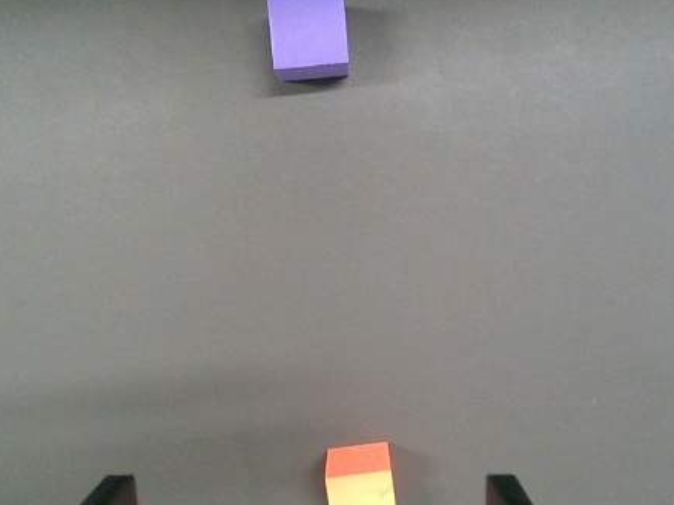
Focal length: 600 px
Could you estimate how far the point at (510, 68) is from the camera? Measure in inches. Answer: 21 in from the camera.
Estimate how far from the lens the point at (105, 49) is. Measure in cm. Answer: It's roughly 54 cm from the lens.
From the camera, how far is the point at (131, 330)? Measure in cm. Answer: Maybe 57 cm.
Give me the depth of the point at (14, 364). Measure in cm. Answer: Its depth is about 58 cm.
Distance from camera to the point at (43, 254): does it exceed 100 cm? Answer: Nope
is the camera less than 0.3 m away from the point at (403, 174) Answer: Nope
